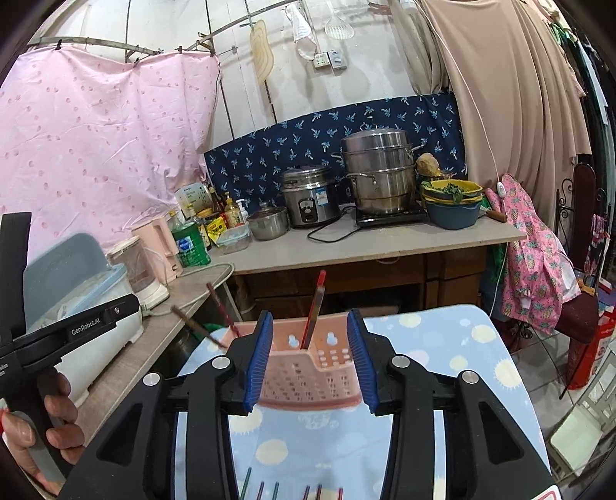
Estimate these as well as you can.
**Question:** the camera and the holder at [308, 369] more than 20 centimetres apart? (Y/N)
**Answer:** Y.

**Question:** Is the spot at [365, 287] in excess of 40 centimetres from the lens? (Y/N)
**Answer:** Y.

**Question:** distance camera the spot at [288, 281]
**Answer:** 93.9 centimetres.

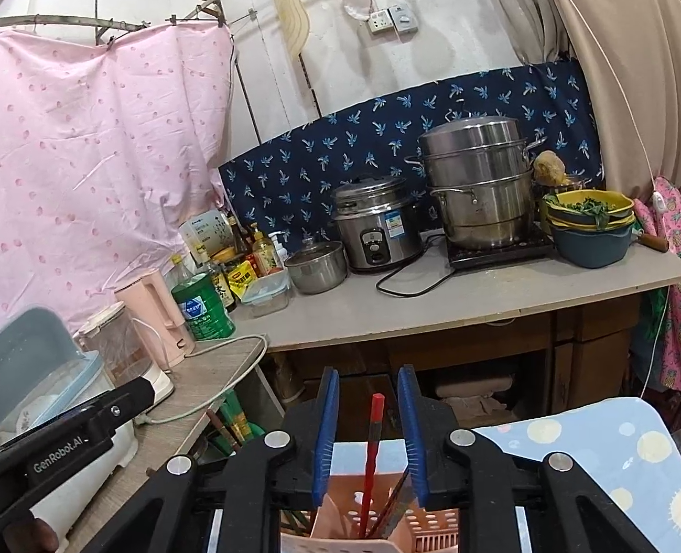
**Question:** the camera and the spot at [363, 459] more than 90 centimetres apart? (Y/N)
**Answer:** N.

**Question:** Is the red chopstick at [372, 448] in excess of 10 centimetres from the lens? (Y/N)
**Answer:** Y.

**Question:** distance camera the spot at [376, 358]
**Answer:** 82.6 centimetres.

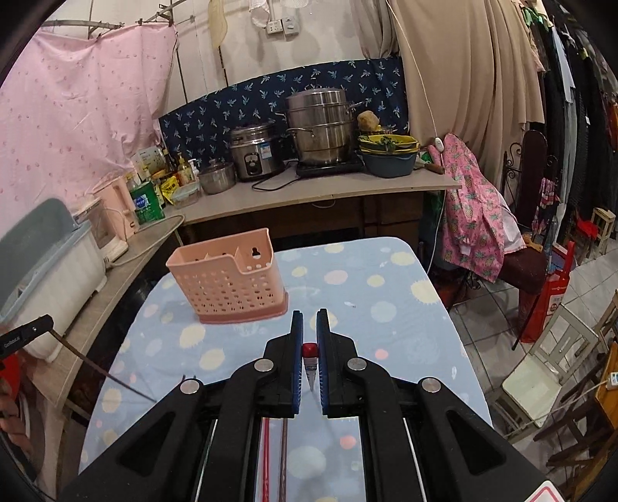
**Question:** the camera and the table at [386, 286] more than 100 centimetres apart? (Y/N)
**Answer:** N.

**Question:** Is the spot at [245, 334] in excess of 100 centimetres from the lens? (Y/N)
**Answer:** N.

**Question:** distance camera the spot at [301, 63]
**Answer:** 101.1 centimetres.

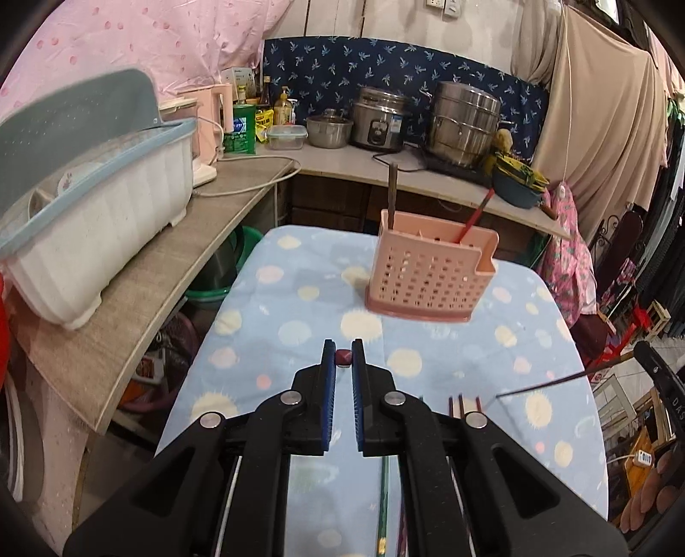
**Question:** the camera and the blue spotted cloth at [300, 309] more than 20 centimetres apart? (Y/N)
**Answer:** Y.

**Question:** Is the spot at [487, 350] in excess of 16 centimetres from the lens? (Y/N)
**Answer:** Y.

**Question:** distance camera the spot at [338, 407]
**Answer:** 28.9 centimetres.

